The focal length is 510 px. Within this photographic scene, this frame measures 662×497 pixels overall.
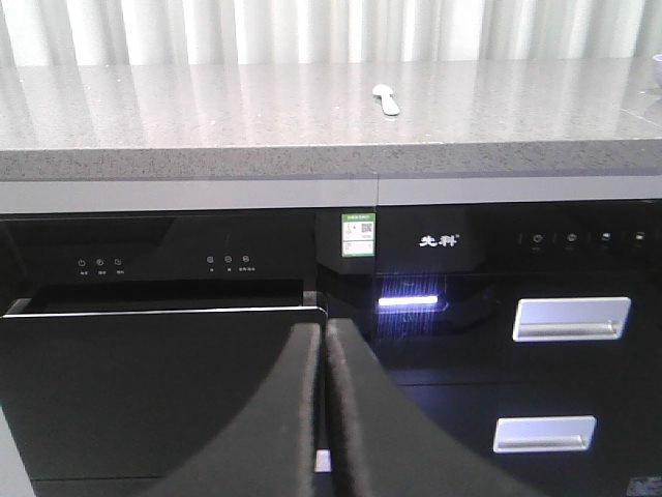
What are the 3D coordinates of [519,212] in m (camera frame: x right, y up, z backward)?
(0.269, 0.020, -0.689)

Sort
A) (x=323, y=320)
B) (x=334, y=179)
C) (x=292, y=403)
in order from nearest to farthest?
(x=292, y=403)
(x=334, y=179)
(x=323, y=320)

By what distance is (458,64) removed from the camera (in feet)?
3.72

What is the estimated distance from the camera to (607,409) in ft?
2.79

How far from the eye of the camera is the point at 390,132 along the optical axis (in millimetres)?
679

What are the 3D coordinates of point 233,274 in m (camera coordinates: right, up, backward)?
(-0.120, -0.066, -0.724)

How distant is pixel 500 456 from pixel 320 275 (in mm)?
481

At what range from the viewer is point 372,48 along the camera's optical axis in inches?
47.91

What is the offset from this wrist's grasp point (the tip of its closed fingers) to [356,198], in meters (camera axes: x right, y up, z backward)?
(0.050, 0.069, -0.555)

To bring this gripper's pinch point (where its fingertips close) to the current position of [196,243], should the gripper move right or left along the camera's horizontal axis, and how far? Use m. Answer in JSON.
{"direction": "left", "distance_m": 0.167}

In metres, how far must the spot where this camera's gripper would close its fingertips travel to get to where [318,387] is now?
0.02

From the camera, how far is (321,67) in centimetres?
113.5

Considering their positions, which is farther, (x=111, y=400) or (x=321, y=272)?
(x=111, y=400)

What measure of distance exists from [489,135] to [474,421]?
486 mm

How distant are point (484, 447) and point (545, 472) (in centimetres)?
13.5

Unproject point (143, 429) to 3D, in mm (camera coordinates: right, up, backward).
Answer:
(-282, -324, -837)

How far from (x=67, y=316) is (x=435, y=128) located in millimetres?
565

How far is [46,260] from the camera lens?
0.70 m

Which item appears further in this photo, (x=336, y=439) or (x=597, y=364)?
(x=597, y=364)

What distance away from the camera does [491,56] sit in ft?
4.01

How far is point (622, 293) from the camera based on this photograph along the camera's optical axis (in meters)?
0.75

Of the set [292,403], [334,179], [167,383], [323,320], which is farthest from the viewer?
[167,383]

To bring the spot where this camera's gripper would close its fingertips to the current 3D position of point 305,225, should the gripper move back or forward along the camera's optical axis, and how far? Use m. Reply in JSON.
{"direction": "forward", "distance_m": 0.572}

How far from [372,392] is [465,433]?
2.895 feet

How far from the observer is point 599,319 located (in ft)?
2.52

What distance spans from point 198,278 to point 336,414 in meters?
0.65

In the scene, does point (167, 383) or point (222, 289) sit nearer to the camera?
point (222, 289)
